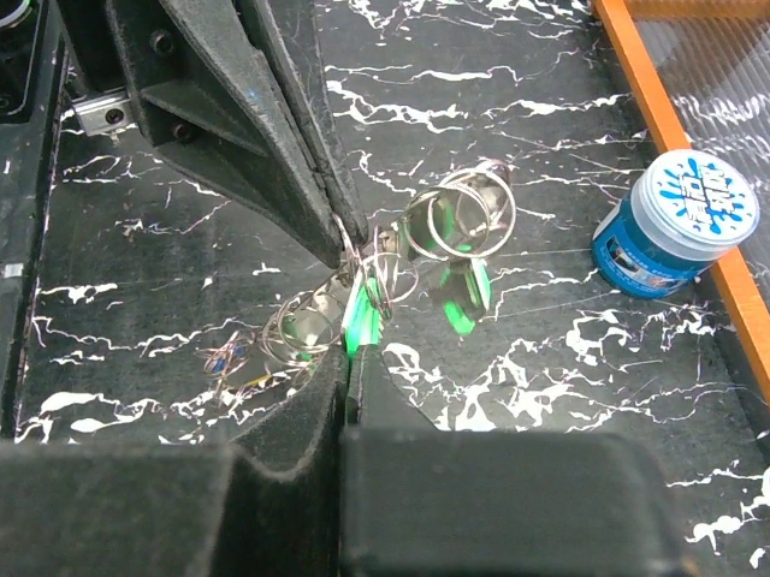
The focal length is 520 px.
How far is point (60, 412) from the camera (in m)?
0.27
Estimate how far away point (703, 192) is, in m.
0.29
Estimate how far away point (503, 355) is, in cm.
30.8
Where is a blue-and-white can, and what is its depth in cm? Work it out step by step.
Location: (677, 222)
Edge pixels: (633, 187), (711, 264)
Span in pixels = √((711 - 633)² + (264 - 187)²) = 110 px
Actual span ≈ 6.0 cm
Distance = focal length × actual span / span in pixels = 520 × 6.0 / 110 = 28.4 cm
